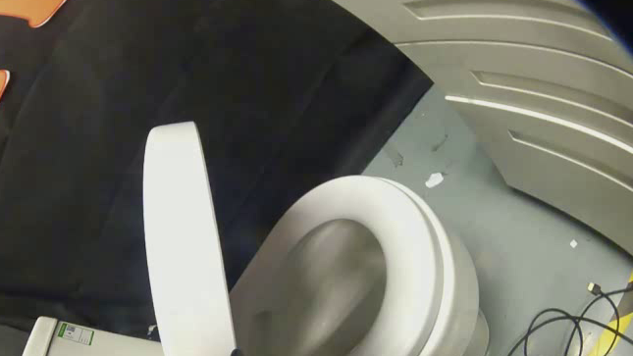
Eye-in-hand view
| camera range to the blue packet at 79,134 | not in view |
